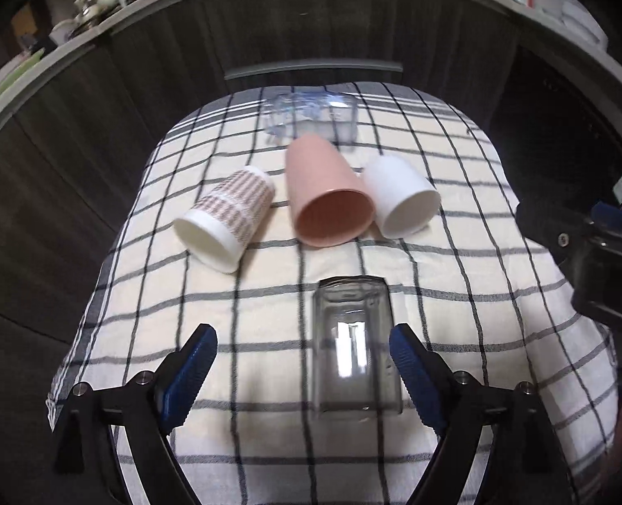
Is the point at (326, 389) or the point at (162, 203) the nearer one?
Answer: the point at (326, 389)
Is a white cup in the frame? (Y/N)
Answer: Y
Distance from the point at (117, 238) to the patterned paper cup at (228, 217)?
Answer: 21.1 centimeters
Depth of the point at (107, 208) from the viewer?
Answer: 61.3 centimeters
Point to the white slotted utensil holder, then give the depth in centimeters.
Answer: I don't see a white slotted utensil holder.
